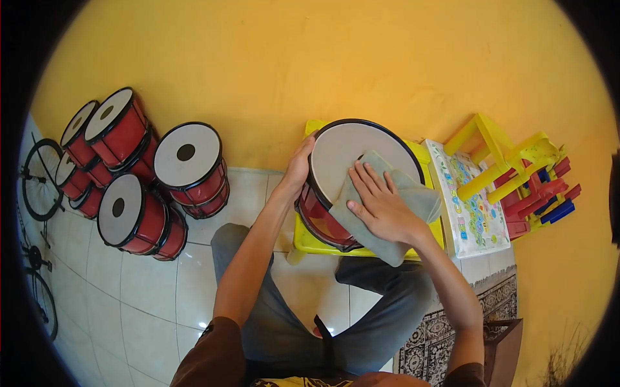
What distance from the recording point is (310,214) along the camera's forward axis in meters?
0.49

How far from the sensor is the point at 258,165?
3.066ft

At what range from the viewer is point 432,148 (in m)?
0.71

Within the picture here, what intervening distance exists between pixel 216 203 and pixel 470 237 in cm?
104.3

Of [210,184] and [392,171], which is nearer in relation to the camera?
[392,171]

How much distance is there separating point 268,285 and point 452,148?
875 mm

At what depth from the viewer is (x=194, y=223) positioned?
2.563ft

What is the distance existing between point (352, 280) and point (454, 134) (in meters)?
0.76

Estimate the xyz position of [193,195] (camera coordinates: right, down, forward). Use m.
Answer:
(-0.485, -0.014, 0.647)

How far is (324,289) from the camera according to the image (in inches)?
32.15

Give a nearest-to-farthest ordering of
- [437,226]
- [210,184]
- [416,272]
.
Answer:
[416,272] < [437,226] < [210,184]

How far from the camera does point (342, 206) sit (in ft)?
1.06

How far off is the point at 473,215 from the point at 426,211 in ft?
1.57

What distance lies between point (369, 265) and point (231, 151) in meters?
0.75

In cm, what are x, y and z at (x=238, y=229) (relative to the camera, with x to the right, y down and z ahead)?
(-16.5, 6.2, 37.0)

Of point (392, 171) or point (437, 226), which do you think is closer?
point (392, 171)

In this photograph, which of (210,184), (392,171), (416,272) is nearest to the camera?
(392,171)

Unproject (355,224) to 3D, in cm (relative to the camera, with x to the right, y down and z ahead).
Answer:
(5.6, 4.2, 32.4)

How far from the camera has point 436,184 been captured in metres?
0.67

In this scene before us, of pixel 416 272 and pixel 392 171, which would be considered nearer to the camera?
pixel 392 171

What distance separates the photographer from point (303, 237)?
0.49m

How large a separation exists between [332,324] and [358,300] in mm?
160

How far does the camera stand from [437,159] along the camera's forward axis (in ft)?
2.27
